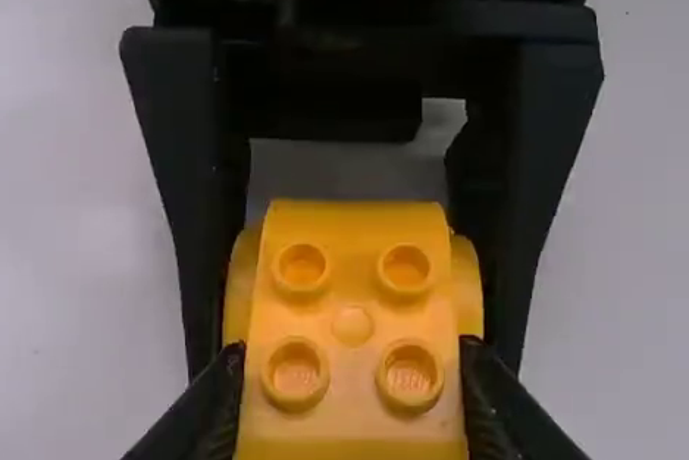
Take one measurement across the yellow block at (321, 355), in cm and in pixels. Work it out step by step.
Real size ≈ 3.1 cm
Endpoints: (247, 355), (457, 355)
Size in pixels = 457 − 247 = 210 px
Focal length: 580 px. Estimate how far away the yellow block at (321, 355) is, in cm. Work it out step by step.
Depth = focal length × real size / size in pixels = 580 × 3.1 / 210 = 8.6 cm
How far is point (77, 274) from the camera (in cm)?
15.6
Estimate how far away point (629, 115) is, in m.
0.202
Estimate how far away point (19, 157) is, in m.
0.181
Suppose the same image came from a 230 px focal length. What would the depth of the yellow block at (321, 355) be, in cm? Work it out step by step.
Depth = focal length × real size / size in pixels = 230 × 3.1 / 210 = 3.4 cm
